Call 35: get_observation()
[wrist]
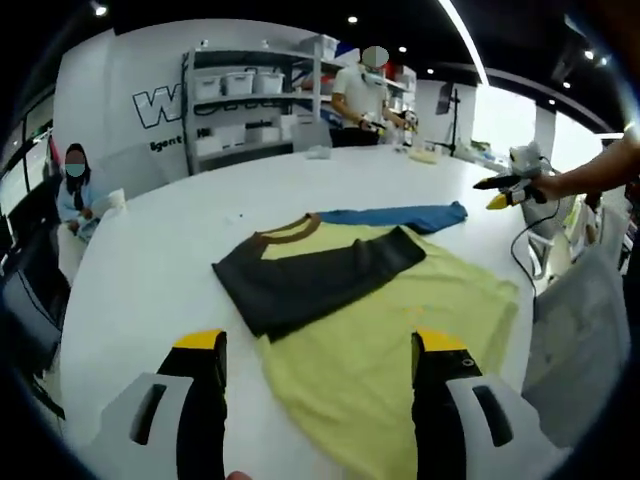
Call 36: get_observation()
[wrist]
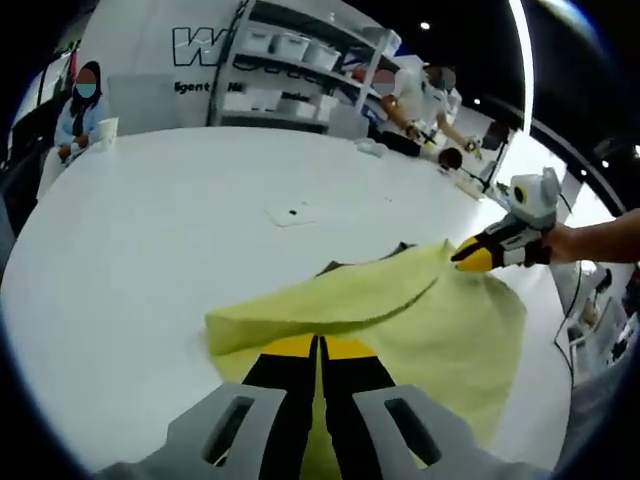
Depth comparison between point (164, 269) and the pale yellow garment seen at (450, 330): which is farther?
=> the pale yellow garment seen at (450, 330)
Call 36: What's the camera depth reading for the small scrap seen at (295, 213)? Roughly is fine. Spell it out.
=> twenty-seven centimetres
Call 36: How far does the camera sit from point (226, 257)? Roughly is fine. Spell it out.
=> eighteen centimetres
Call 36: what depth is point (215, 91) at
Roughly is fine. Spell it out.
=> one hundred fifty-eight centimetres
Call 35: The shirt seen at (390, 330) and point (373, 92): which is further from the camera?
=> point (373, 92)
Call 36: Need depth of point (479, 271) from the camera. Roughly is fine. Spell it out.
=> twenty-one centimetres
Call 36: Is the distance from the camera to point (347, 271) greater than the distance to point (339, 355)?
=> yes
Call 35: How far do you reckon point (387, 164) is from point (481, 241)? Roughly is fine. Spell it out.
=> sixty-nine centimetres
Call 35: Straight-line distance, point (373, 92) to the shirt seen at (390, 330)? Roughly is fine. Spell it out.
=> one hundred seventy-two centimetres
